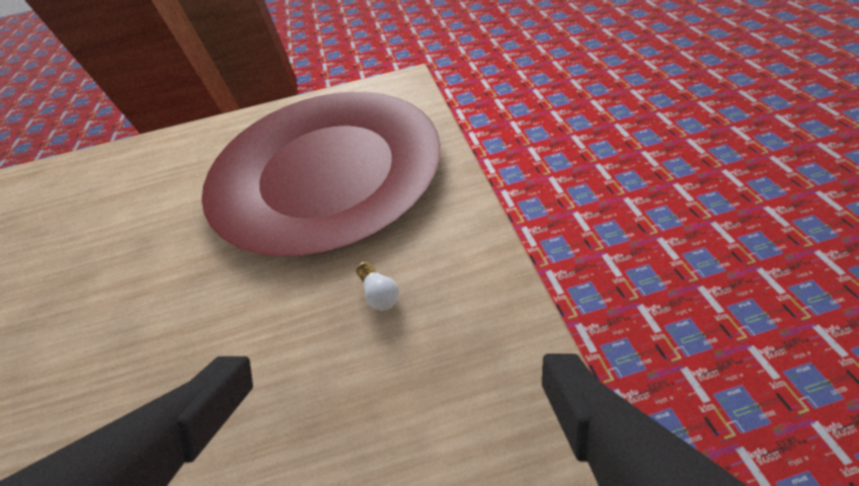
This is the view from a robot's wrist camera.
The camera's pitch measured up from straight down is 38°.
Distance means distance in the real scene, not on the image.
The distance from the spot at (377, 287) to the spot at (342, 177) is 16 centimeters.
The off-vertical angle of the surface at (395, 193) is 79°.
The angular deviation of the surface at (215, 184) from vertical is 79°.
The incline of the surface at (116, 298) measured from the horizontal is 0°.
